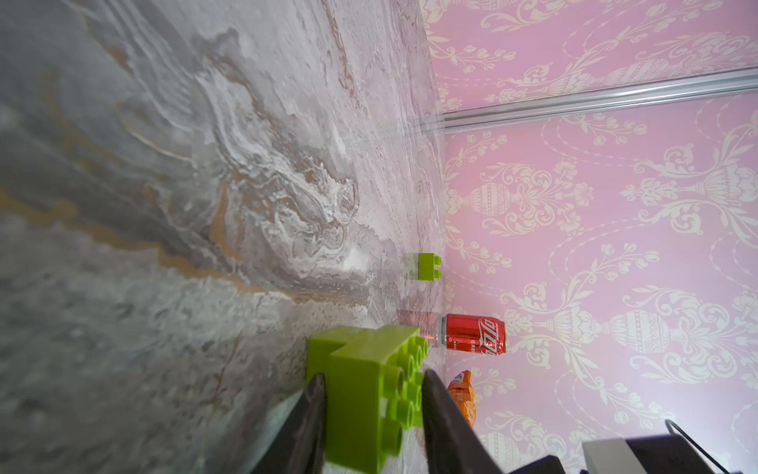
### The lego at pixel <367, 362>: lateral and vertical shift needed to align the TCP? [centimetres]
Left: 0.3 cm / up: 1.4 cm.

